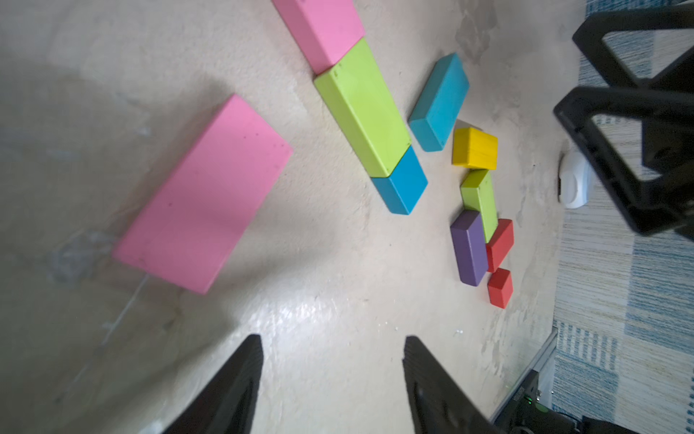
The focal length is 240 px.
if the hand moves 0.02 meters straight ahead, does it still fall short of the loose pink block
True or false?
False

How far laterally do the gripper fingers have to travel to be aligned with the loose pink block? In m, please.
0.042 meters left

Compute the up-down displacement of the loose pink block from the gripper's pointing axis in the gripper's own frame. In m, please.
0.057 meters up

